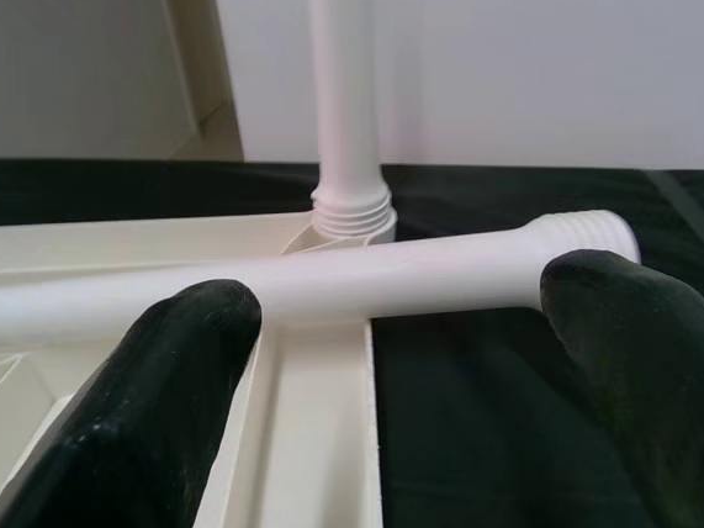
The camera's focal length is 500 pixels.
Tell me the distance between the camera and the spot at pixel (212, 326). Answer in a sentence.
From the viewpoint of this photo, the spot at pixel (212, 326) is 8.0 centimeters away.
The spot at pixel (471, 517) is how far from the camera? Answer in a sentence.
Seen from the camera, the spot at pixel (471, 517) lies at a depth of 19.6 centimeters.
closest to cam between the spot at pixel (470, 96) and the spot at pixel (467, 448)? Answer in a sentence.
Measured from the camera, the closer of the spot at pixel (470, 96) and the spot at pixel (467, 448) is the spot at pixel (467, 448).
At what distance from the camera does the spot at pixel (349, 322) appear? Answer in a sentence.
The distance between the lens and the spot at pixel (349, 322) is 25.6 centimeters.
What depth does the camera see the spot at pixel (361, 463) at? Answer in a sentence.
Along the camera's viewing axis, the spot at pixel (361, 463) is 20.9 centimeters out.
In this picture, how far from the camera is the spot at pixel (482, 494)? Answer in a sentence.
From the viewpoint of this photo, the spot at pixel (482, 494) is 20.4 centimeters away.
The spot at pixel (361, 463) from the spot at pixel (467, 448), distance? Answer in a sentence.
Measured point to point, the spot at pixel (361, 463) and the spot at pixel (467, 448) are 5.0 centimeters apart.
